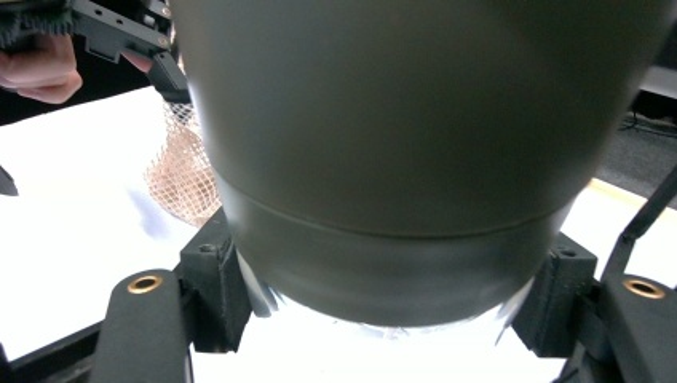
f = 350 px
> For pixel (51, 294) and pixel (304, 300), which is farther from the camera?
Pixel (51, 294)
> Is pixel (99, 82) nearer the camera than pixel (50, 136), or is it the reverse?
Pixel (50, 136)
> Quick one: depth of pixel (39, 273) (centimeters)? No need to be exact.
29 centimeters
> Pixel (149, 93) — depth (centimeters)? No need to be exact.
55 centimeters
